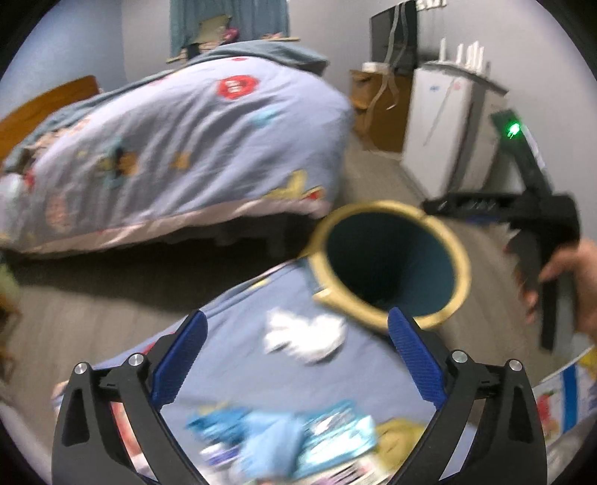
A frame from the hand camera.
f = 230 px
Comparing how far the white tissue at (305,336) and the spot at (208,157) are from the camera, the farther is the spot at (208,157).
The blue quilt at (231,350) sits 10.1 inches from the camera.
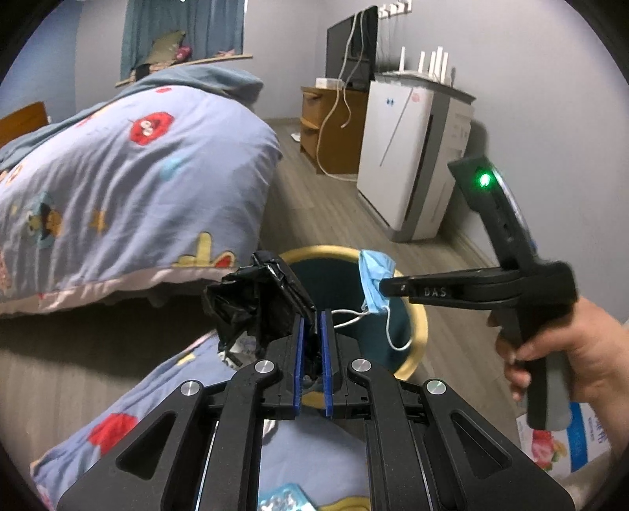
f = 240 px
Comparing how far the white appliance at (413,157) and the blue cartoon quilt at (129,189) are from the camera, the farther is the white appliance.
The wooden cabinet at (334,130) sits 44.9 inches from the camera.
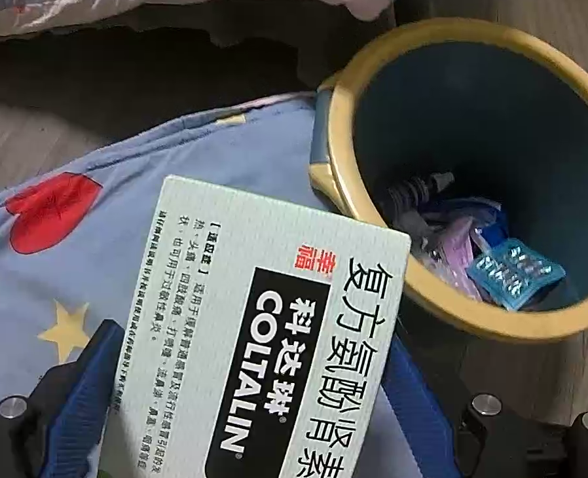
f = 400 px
Comparing how far the spot at (96,300) and the bin at (543,321) are from the camera, the farther is the spot at (96,300).
The spot at (38,184) sits 11.2 inches from the camera.
